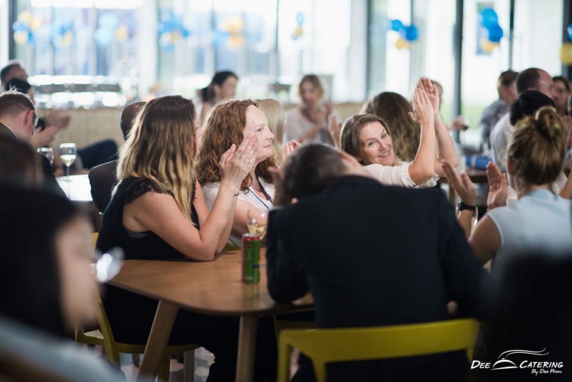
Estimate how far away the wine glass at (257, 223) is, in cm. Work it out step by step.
Endpoints: (260, 209), (260, 239)
True span: about 10.9 cm
Apparent span = 239 - 209 = 30 px
Focal length: about 780 px
Depth = focal length * true span / apparent span = 780 * 10.9 / 30 = 283.4 cm
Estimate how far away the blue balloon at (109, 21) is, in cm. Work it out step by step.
Endpoints: (97, 21), (118, 21)
True span: about 33.4 cm
Apparent span = 118 - 97 = 21 px
Depth = focal length * true span / apparent span = 780 * 33.4 / 21 = 1240.6 cm
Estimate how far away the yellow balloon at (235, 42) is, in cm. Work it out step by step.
Endpoints: (227, 41), (244, 41)
True span: about 29.4 cm
Apparent span = 244 - 227 = 17 px
Depth = focal length * true span / apparent span = 780 * 29.4 / 17 = 1348.9 cm
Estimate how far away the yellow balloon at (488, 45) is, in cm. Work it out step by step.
Endpoints: (481, 41), (497, 46)
True span: about 24.5 cm
Apparent span = sqrt((497 - 481)^2 + (46 - 41)^2) = 17 px
Depth = focal length * true span / apparent span = 780 * 24.5 / 17 = 1124.1 cm
